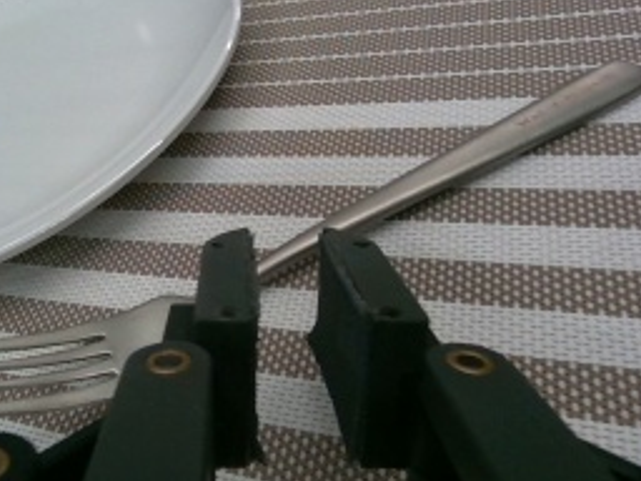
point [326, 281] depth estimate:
95 millimeters
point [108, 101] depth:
192 millimeters
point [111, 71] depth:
203 millimeters
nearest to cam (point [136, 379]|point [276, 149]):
Point [136, 379]
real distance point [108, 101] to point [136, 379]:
156 millimeters
